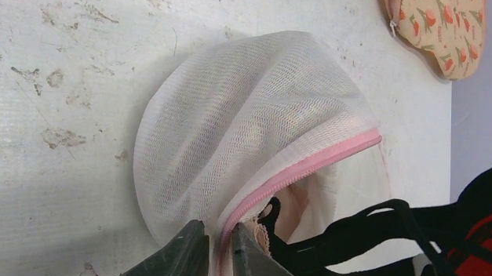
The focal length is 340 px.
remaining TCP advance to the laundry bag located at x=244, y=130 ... 1.6 inches.
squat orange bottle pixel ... Squat orange bottle not found.
